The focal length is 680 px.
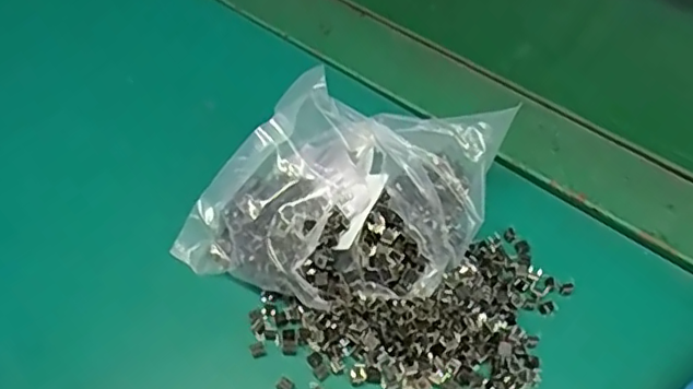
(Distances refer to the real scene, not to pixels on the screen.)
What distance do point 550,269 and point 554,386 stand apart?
0.061 m

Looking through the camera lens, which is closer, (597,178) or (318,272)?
(318,272)

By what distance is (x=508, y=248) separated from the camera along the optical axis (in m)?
0.352

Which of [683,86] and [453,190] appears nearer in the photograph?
[453,190]

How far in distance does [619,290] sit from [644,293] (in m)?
0.013

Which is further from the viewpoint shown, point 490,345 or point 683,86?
point 683,86

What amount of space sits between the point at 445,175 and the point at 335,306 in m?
0.087

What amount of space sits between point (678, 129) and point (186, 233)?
1.018ft

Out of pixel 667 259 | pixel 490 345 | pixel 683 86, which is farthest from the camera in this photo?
pixel 683 86

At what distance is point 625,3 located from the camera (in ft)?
1.534

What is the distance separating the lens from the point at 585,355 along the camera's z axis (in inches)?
12.71

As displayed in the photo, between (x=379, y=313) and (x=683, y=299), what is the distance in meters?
0.155

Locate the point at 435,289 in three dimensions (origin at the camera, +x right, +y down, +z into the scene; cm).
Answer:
(4.3, 4.5, 32.5)

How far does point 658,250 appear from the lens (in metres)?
0.352

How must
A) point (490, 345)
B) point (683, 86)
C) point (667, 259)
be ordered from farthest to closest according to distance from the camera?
point (683, 86) → point (667, 259) → point (490, 345)

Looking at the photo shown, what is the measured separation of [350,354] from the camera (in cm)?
31.5

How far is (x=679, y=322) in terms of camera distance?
1.096 ft

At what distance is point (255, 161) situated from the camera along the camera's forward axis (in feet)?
1.090

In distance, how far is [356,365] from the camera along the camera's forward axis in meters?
0.314

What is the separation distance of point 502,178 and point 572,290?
2.83 inches

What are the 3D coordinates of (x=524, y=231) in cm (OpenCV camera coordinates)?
(9.4, 1.9, 35.9)

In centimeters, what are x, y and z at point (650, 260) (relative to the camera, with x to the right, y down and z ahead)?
(15.8, 3.4, 35.1)

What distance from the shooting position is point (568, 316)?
33.3 centimetres
